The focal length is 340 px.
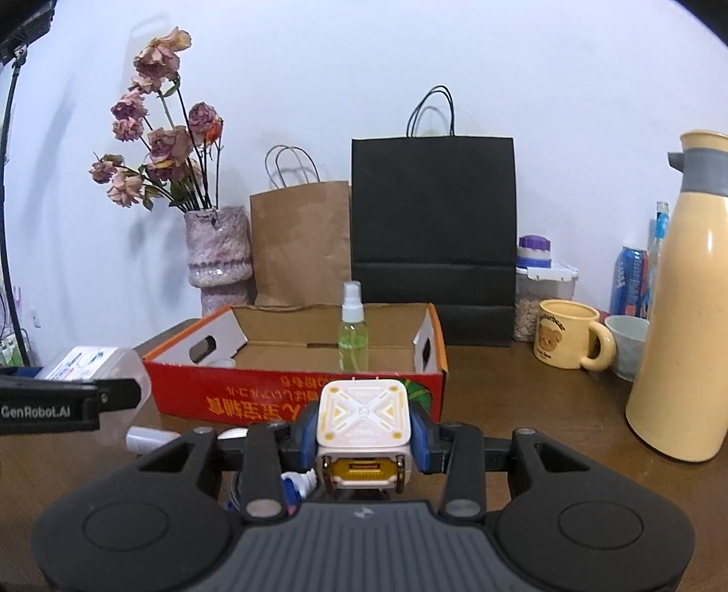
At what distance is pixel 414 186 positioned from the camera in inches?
18.49

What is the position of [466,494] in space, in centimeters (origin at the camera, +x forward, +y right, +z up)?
(6.1, 2.0, -3.4)

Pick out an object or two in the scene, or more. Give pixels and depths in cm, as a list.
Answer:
- table [523,401]: 35.1 cm
- charger [364,421]: 11.7 cm
- small white tube [145,439]: 25.5 cm
- box [291,401]: 30.7 cm

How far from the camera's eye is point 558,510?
5.0 centimetres

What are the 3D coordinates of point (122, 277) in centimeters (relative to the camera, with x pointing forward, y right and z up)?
(78.7, -70.7, 15.1)

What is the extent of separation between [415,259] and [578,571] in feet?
1.61

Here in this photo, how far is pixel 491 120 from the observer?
0.50 metres

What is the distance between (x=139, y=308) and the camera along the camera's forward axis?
805 millimetres

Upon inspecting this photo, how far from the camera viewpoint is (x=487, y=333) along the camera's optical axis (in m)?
0.51

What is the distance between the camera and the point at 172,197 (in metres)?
0.55

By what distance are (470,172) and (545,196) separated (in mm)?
193

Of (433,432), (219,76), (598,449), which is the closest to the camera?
(433,432)

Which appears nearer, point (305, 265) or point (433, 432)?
point (433, 432)

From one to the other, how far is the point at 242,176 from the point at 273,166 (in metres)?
0.08

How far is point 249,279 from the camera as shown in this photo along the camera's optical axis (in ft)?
2.15

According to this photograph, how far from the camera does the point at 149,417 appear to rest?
0.34 meters

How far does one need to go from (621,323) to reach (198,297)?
2.846 ft

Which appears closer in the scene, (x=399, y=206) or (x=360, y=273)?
(x=399, y=206)
